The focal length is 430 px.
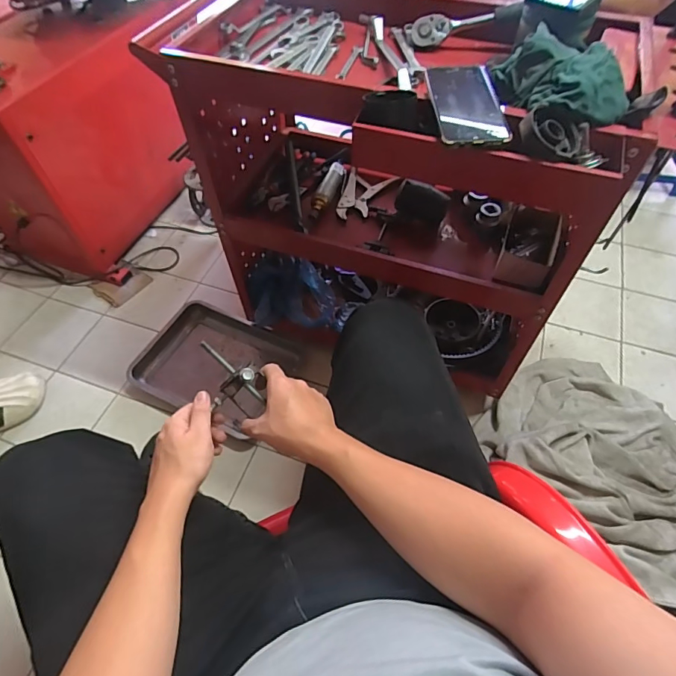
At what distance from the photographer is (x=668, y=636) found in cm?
23.5

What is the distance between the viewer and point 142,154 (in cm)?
125.7

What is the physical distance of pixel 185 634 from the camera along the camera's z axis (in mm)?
352

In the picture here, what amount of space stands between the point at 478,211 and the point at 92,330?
3.388 ft

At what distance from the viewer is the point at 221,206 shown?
82.1cm

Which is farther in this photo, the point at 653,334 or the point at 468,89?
the point at 653,334

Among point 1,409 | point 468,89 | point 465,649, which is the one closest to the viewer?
point 465,649

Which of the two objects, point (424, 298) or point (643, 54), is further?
point (424, 298)

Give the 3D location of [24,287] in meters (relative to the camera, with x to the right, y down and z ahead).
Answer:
(-0.917, -0.147, 1.258)

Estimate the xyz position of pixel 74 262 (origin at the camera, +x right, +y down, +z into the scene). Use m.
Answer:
(-0.750, -0.216, 1.228)

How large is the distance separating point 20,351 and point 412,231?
3.478 ft

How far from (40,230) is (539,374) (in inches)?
53.08

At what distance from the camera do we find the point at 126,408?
105.7 centimetres

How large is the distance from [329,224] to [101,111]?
701 millimetres

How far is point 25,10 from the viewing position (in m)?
1.09

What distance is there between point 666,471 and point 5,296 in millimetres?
1738

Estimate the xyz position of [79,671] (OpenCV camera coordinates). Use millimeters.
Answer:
(-178, 229, 296)

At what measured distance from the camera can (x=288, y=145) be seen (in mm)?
980

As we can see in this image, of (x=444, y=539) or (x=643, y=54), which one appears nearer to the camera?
(x=444, y=539)

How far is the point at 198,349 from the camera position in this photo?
1.14m

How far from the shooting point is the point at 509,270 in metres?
0.76

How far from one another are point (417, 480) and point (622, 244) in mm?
1233

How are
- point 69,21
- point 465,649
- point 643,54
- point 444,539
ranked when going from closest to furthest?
point 465,649 < point 444,539 < point 643,54 < point 69,21
